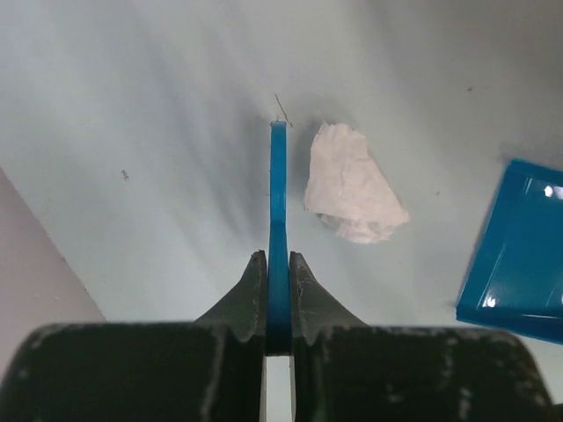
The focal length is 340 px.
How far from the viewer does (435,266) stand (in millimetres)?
264

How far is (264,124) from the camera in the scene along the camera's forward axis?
0.248 metres

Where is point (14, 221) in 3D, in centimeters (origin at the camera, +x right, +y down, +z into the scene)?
(-25.9, 0.7, 32.6)

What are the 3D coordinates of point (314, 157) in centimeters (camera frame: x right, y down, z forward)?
(2.2, -4.1, 25.0)

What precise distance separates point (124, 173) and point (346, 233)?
185 mm

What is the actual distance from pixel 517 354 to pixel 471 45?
23.0cm

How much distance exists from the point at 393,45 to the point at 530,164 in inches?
4.82

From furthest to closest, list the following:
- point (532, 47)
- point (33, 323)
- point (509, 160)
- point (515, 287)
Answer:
1. point (33, 323)
2. point (515, 287)
3. point (509, 160)
4. point (532, 47)

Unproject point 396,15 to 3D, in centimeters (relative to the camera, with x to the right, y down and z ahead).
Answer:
(7.0, -12.4, 21.3)

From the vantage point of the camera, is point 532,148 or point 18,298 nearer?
point 532,148

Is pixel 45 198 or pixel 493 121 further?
pixel 45 198

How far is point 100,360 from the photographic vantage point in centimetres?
3.8

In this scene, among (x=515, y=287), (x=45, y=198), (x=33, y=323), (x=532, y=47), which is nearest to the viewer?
(x=532, y=47)

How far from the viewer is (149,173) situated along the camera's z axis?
275 millimetres

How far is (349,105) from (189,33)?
121mm

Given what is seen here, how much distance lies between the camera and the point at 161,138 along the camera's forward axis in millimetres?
264

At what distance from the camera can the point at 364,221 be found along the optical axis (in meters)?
0.261

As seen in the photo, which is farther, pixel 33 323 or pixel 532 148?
pixel 33 323

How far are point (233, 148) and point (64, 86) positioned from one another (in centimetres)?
14.0

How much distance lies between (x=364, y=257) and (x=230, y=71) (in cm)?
17.0

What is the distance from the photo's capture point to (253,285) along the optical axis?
0.107m

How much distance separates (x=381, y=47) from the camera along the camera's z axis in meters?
0.220

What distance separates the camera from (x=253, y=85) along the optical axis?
240 millimetres
